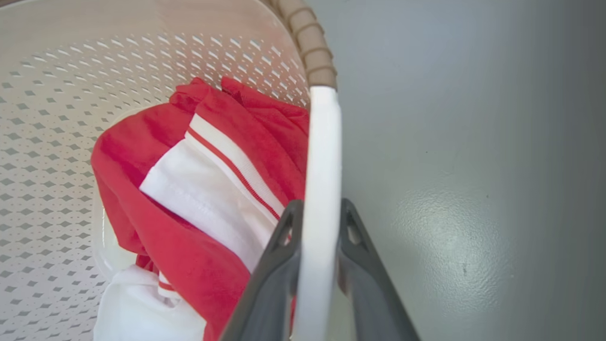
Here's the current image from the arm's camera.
Point (488, 96) lies at roughly 10.1 in from the camera.
Point (557, 269) has a depth from the camera of 8.6 in.
For point (596, 14) versus point (154, 162), closer to the camera is point (154, 162).
Along the camera's viewing axis, point (363, 169) is 10.9 in out.
